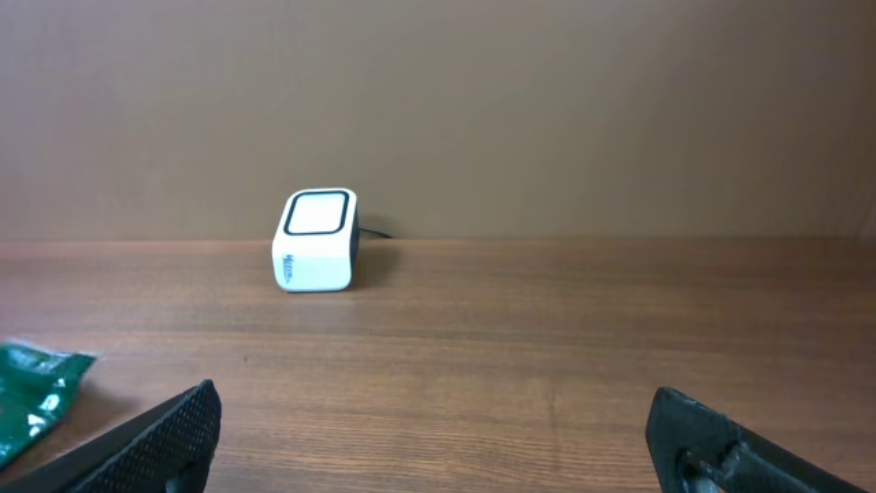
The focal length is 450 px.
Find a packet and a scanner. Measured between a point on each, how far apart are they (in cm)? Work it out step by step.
Packet: at (33, 397), depth ≈ 34.4 cm
Scanner: at (315, 240), depth ≈ 50.6 cm
Difference in the image plane ≈ 21.8 cm
Depth difference = 50.6 - 34.4 = 16.2 cm
Total distance = √(difference in the image plane² + depth difference²) = √(21.8² + 16.2²) = 27.2 cm
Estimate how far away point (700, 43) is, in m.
0.513
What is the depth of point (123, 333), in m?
0.460
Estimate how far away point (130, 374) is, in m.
0.400
